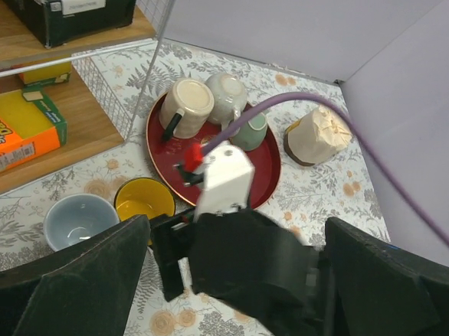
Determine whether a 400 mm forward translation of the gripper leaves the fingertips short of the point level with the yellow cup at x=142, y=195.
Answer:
No
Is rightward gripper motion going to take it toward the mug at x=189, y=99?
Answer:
No
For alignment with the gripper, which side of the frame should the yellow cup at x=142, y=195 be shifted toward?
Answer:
Right
